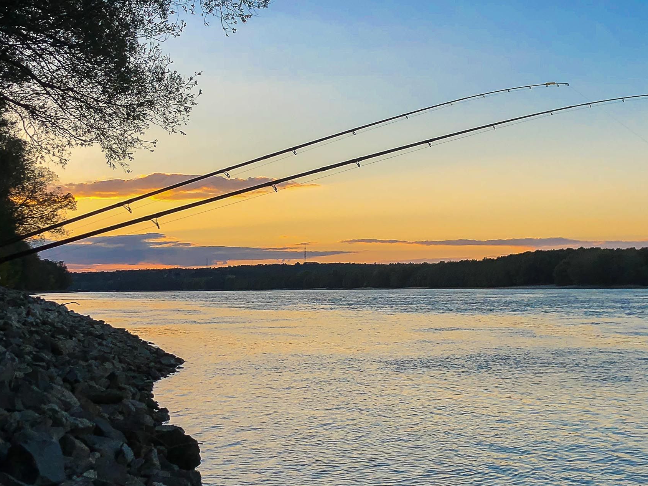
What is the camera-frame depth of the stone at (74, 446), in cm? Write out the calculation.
Edges: (60, 439), (89, 457)
True size parallel to the image plane ≈ 33.0 cm
Apparent size = sqrt((89 - 60)^2 + (457 - 439)^2) = 34 px
Focal length ≈ 700 px
Depth = focal length * true size / apparent size = 700 * 33.0 / 34 = 679.4 cm
